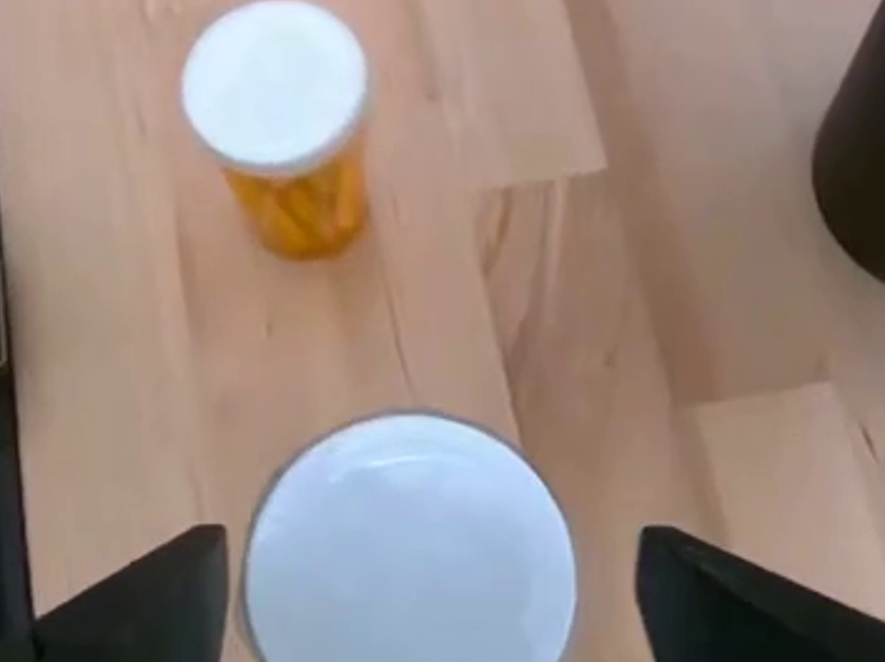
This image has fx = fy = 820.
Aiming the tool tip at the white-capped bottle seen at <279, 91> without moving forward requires 0.032 m to the left and 0.060 m up.
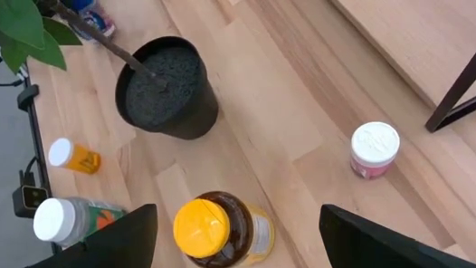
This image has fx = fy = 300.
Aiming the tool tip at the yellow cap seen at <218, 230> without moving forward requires 0.008 m to the left and 0.076 m down.
